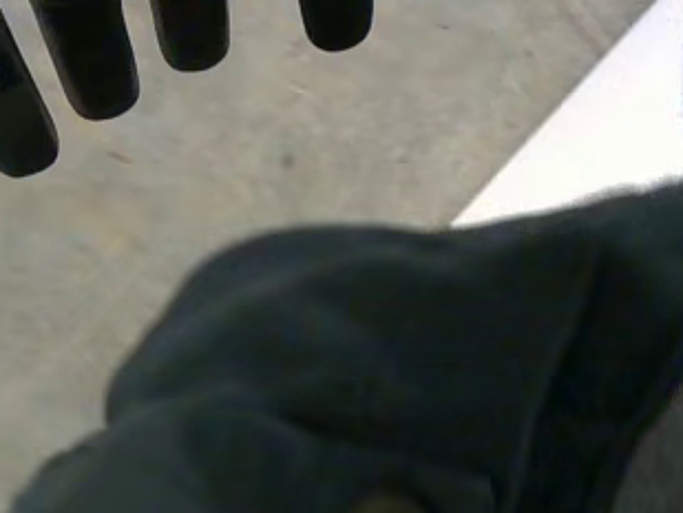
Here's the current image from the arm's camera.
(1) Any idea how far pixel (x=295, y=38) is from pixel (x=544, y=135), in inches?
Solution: Best guess: 6.4 in.
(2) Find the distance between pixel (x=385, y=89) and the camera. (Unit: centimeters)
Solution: It's roughly 54.4 cm from the lens.
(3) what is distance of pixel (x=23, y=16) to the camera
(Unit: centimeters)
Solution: I'd estimate 48.4 cm.
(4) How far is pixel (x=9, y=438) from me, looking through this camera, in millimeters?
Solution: I'd estimate 487 mm.
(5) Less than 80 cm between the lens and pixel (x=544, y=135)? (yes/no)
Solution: yes
